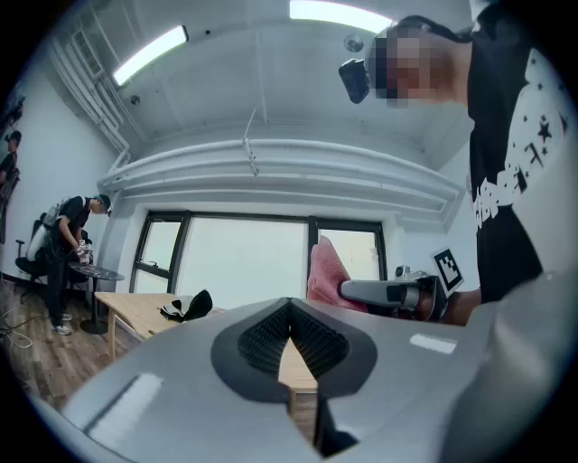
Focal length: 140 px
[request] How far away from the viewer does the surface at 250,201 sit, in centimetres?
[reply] ~133.4 centimetres
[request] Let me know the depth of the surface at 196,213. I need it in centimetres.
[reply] ~165.8 centimetres
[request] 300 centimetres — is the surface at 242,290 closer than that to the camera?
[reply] yes
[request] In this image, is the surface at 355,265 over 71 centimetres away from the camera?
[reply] yes
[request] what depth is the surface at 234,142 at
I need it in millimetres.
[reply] ~927 millimetres
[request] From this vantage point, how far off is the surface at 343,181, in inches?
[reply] ~48.1 inches
